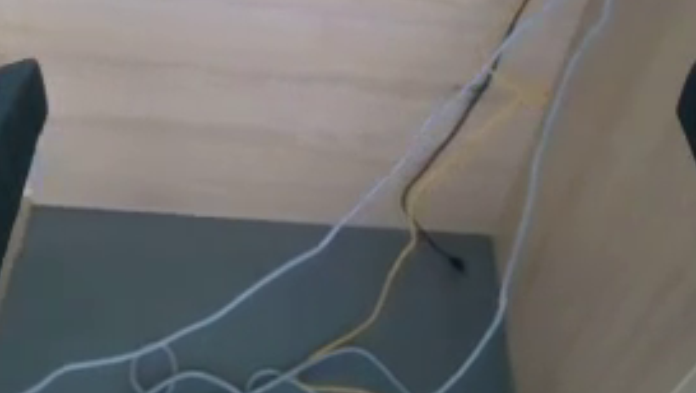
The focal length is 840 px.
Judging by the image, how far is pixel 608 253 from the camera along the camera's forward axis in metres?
0.962

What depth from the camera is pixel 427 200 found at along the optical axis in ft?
4.378

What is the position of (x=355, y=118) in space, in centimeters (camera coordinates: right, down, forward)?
(1.0, -10.8, 119.9)

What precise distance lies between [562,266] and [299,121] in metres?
0.400

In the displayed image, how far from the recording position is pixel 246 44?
1090 mm

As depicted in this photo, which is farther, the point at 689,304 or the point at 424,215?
the point at 424,215

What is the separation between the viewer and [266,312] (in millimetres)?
1276

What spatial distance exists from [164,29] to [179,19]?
0.027 metres

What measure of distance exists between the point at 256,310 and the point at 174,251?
161mm

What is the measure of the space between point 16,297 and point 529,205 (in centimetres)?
75.2

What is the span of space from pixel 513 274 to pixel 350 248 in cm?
25.0

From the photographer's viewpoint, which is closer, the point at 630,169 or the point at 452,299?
the point at 630,169

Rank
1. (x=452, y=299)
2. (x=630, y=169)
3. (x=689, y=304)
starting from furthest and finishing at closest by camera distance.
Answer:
(x=452, y=299)
(x=630, y=169)
(x=689, y=304)

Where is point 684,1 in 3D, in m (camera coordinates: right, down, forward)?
(0.316, -0.184, 0.810)

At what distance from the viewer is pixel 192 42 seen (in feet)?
3.571

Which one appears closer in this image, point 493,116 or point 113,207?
point 493,116

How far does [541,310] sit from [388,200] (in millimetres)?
294

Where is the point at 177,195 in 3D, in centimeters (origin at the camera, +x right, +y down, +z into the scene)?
(-26.6, -0.1, 132.4)

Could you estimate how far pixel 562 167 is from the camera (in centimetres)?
110.2

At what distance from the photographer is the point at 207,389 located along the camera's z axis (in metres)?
1.204

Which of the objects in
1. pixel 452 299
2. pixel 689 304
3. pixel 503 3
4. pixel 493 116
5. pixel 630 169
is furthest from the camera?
pixel 452 299

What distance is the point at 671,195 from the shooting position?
82.8 centimetres

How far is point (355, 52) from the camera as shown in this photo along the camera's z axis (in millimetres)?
1104
